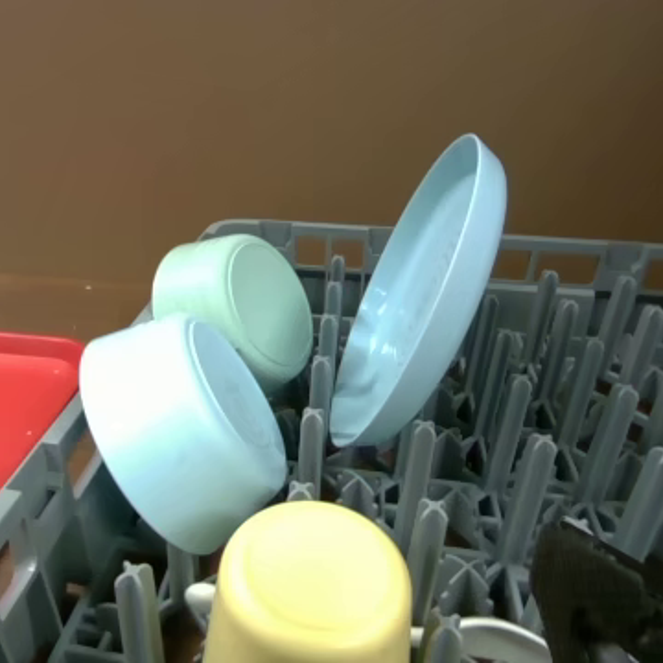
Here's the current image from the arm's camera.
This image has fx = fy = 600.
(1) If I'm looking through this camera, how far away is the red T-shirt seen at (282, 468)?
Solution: Not found
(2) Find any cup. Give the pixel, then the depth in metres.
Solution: (312, 581), 0.170 metres
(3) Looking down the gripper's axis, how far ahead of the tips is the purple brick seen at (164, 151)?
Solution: Not found
